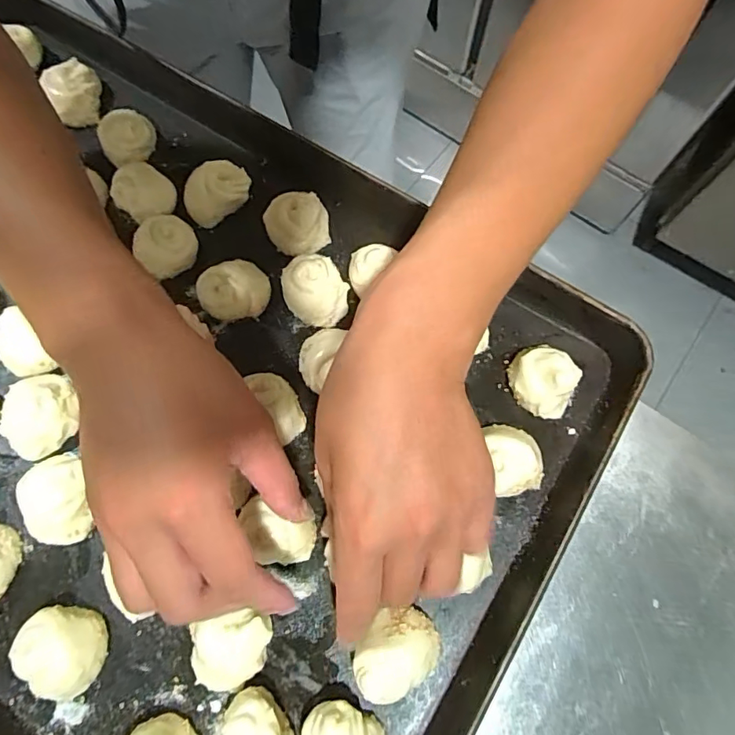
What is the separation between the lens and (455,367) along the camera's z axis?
0.744 feet

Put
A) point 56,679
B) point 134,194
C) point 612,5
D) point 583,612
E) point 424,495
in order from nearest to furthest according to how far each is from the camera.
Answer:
point 424,495 < point 612,5 < point 56,679 < point 583,612 < point 134,194

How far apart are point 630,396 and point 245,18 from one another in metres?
0.490

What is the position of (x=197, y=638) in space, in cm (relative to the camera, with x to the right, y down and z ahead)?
(-9.1, 14.6, 27.0)

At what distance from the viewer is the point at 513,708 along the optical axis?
0.282m

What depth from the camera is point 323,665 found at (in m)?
0.282

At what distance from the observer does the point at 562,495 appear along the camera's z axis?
11.95 inches

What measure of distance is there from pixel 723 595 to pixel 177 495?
32.2 centimetres

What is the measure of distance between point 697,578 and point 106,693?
0.352 meters

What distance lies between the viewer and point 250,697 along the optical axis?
257 millimetres

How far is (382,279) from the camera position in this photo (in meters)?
0.234

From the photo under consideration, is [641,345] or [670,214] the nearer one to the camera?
[641,345]

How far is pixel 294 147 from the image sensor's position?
1.272ft

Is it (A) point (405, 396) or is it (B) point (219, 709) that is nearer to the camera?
(A) point (405, 396)

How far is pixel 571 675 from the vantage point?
28.8 cm

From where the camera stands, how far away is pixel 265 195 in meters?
0.390

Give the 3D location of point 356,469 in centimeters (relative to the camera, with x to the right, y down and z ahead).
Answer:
(-0.4, 4.3, 21.0)

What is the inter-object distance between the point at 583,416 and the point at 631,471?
0.048m

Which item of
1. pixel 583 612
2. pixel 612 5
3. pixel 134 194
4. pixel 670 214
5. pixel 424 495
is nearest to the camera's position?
pixel 424 495

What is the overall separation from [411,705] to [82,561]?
0.683 ft

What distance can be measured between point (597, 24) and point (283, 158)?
0.233 meters

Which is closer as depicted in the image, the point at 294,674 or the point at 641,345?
the point at 294,674

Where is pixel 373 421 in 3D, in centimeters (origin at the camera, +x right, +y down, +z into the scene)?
(0.3, 2.3, 21.5)
